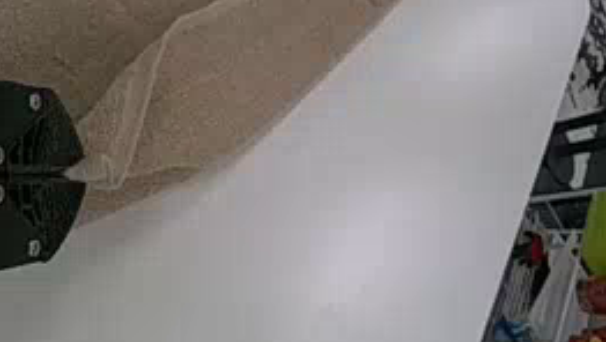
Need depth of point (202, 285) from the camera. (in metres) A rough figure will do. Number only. 0.31
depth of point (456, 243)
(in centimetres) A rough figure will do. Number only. 49
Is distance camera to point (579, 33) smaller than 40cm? No
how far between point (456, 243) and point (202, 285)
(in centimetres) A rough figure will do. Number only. 28
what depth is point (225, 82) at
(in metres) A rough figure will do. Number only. 0.34
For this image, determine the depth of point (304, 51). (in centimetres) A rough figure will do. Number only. 40
